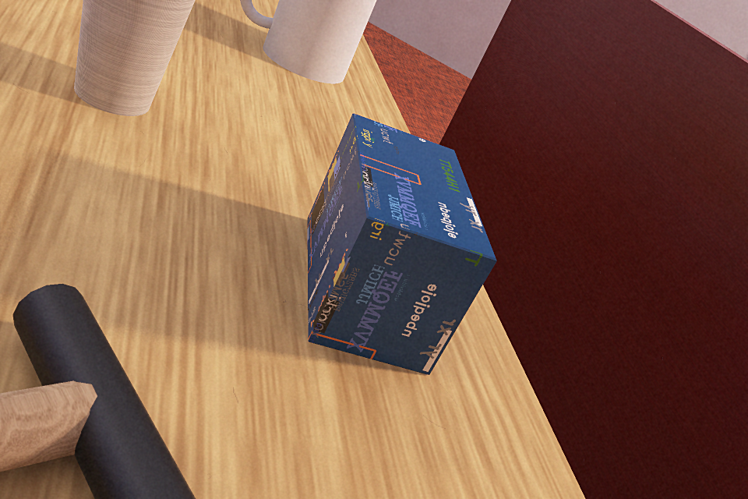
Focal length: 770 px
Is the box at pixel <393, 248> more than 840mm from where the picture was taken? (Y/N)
N.
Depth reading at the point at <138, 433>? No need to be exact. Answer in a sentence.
I'd say 252mm.
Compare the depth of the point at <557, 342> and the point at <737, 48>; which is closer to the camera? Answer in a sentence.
Pretty sure it's the point at <557, 342>.
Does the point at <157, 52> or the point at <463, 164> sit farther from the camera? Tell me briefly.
the point at <463, 164>
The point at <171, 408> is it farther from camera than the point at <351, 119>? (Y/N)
N.
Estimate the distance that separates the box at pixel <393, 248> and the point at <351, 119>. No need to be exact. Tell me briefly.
116mm
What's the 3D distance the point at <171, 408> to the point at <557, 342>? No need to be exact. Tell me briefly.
Close to 769mm.
